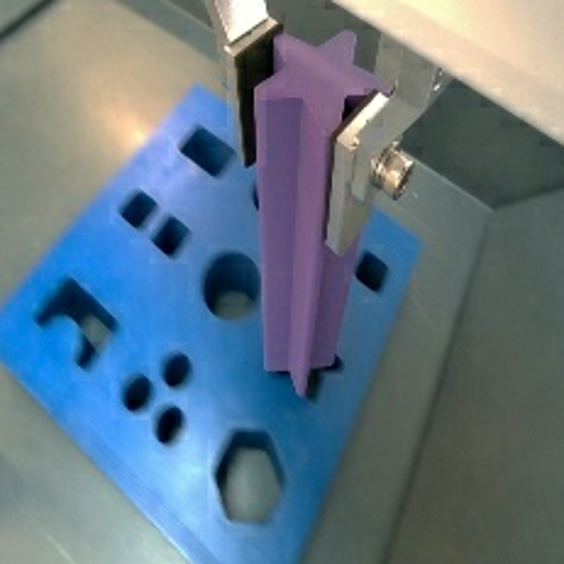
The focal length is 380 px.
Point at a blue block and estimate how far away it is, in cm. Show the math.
Pixel: (120, 333)
Edge pixels: (85, 213), (345, 436)
Apparent size = sqrt((345 - 85)^2 + (436 - 213)^2) = 343 px
True size: about 21.9 cm
Distance from the camera = focal length * true size / apparent size = 380 * 21.9 / 343 = 24.3 cm
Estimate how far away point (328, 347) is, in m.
0.194
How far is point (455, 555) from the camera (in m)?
0.223
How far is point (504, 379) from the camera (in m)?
0.263
